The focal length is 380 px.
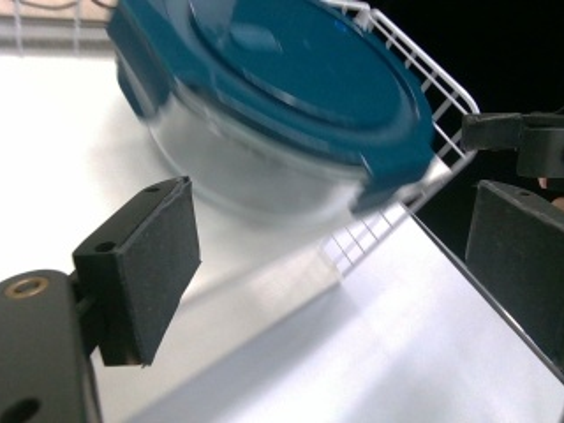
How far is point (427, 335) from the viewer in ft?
1.527

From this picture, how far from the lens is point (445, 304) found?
1.691ft

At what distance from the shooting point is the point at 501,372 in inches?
18.81

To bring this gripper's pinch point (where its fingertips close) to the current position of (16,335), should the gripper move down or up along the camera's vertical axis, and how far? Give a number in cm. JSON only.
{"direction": "down", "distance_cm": 2.3}

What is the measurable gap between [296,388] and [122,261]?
12.96 inches

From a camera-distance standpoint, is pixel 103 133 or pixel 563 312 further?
pixel 103 133

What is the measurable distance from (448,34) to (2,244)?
114.8 centimetres

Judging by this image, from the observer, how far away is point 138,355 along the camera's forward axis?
0.263ft

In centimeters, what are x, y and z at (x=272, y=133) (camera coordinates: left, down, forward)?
(0.3, -2.7, 13.2)

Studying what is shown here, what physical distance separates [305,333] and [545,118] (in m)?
0.288

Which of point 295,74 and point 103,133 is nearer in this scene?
point 295,74

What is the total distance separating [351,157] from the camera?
141mm

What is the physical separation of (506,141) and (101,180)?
24.2 cm

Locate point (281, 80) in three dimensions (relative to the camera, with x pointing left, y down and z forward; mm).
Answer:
(0, -51, 150)

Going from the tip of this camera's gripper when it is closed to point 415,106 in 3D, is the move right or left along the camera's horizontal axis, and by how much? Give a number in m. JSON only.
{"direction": "right", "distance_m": 0.057}

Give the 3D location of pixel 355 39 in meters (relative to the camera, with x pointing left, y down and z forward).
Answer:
(-0.041, -0.096, 0.211)

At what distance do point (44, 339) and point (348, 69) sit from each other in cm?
16.7

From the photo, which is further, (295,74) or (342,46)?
(342,46)

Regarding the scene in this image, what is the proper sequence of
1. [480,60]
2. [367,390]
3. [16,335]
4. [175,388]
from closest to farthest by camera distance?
[16,335], [175,388], [367,390], [480,60]

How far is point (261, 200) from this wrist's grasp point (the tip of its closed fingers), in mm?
73

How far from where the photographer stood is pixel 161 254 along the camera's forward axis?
88mm

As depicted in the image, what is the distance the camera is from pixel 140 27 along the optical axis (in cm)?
13.6

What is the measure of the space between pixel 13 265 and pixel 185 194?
8.4 centimetres

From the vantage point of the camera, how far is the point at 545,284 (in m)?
0.078

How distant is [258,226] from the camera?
0.191 meters

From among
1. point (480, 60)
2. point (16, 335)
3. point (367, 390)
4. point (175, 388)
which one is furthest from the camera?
point (480, 60)

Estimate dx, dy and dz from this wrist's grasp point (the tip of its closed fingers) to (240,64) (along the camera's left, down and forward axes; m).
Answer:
(0.028, -0.050, 0.036)
